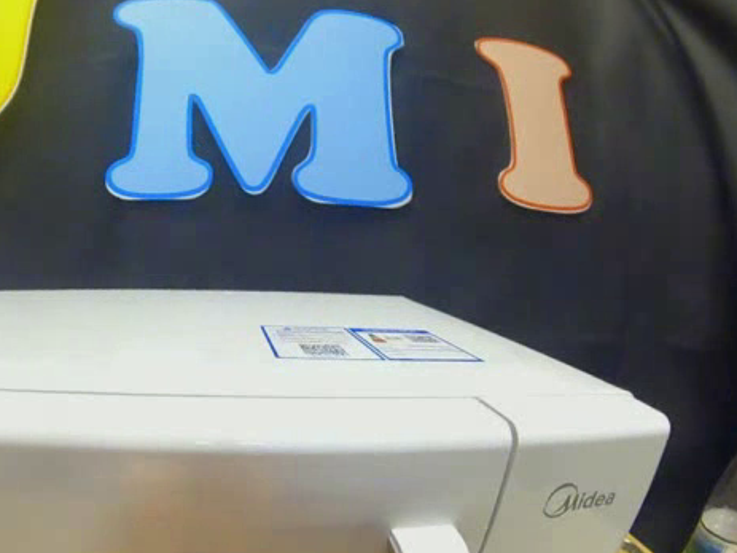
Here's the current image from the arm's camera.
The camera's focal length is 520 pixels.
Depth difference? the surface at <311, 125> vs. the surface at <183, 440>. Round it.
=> Approx. 47 cm.
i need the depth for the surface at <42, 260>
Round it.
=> Approx. 49 cm.
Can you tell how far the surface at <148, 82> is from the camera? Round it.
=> Approx. 52 cm.
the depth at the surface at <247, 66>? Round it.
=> Approx. 55 cm.
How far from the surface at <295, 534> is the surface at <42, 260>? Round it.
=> Approx. 51 cm.
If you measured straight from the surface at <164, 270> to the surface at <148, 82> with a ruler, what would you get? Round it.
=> Approx. 25 cm.
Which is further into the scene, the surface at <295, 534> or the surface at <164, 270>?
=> The surface at <164, 270>.
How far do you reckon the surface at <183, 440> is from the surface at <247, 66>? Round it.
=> Approx. 56 cm.
